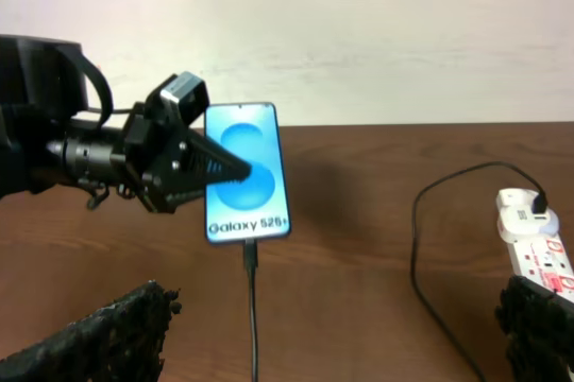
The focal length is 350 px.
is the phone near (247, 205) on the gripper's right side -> Nope
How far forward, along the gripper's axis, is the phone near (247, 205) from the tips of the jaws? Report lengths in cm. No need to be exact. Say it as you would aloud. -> Twenty centimetres
